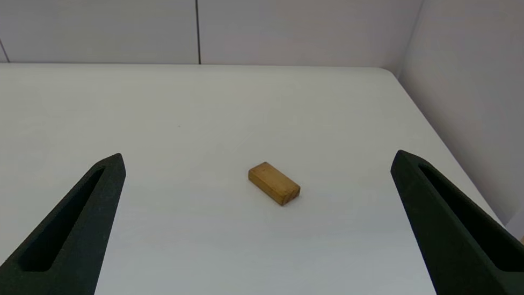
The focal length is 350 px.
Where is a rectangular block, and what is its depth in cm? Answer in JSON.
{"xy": [274, 184], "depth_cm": 39.3}
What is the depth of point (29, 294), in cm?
6.9
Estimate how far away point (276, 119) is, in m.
0.537
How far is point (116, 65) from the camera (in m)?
0.689
